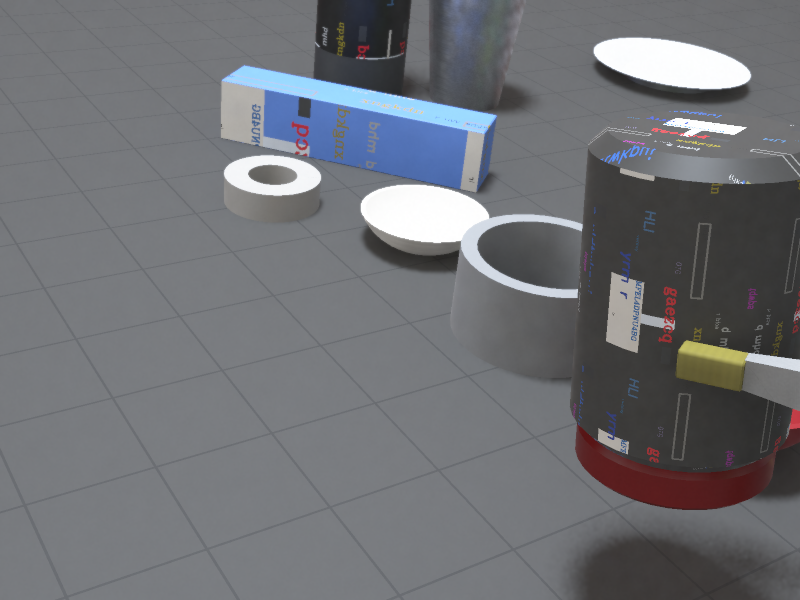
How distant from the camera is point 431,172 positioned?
0.735 metres

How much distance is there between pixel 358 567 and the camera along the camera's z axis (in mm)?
413

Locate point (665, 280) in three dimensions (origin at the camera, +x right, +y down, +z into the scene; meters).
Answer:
(0.082, -0.006, 0.325)

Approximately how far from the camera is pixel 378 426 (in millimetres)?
493

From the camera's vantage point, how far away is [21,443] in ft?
1.503

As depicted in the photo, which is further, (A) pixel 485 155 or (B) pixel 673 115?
(A) pixel 485 155

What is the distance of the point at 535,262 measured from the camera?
60.3 cm

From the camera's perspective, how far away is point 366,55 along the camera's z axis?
83.7cm

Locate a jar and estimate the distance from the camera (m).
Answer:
[673, 280], 0.324 m

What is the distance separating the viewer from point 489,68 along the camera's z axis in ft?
2.799

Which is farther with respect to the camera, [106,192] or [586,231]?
[106,192]

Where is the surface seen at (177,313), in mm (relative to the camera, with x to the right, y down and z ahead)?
(-119, 7, 561)

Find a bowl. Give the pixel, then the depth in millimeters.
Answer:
[421, 218], 679 millimeters

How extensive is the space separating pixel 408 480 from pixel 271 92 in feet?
1.225

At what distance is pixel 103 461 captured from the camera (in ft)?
1.487

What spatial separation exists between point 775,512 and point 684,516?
0.143 ft

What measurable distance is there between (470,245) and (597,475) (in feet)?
0.687

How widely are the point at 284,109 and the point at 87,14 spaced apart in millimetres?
365

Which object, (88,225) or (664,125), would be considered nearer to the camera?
(664,125)
